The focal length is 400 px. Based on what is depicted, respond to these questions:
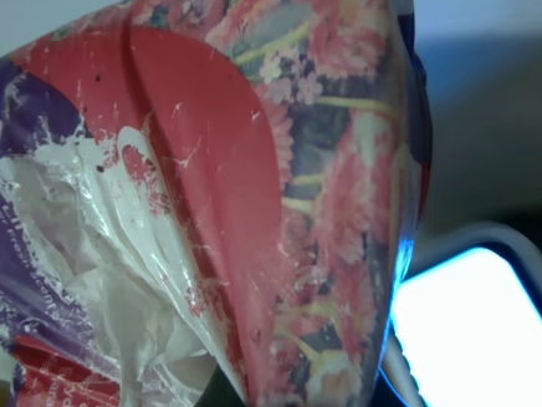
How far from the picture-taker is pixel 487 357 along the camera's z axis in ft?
0.581

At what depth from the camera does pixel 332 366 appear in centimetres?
6.7

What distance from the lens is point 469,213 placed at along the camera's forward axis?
10.62 inches

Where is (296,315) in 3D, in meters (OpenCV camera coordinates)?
(0.005, 0.019, 0.070)

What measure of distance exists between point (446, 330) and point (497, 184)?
10.7cm

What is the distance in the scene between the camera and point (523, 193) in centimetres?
24.8

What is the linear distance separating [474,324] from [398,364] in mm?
43

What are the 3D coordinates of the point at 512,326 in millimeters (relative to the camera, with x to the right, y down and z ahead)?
(106, 54, 173)

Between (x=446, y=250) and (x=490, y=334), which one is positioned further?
(x=446, y=250)

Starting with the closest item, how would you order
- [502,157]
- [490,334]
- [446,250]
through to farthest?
[490,334] < [446,250] < [502,157]

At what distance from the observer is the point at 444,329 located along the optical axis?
0.626 ft

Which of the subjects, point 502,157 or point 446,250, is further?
point 502,157

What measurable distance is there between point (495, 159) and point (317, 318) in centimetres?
20.7

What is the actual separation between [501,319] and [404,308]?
45 millimetres

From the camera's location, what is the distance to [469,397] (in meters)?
0.178

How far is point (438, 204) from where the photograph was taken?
26.7 cm

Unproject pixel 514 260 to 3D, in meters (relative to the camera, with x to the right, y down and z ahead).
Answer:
(0.110, 0.026, 0.177)

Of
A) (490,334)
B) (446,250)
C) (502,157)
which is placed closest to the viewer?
(490,334)

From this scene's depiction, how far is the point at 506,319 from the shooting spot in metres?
0.175

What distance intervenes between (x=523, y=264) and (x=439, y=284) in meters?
0.039

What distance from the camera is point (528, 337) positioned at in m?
0.168
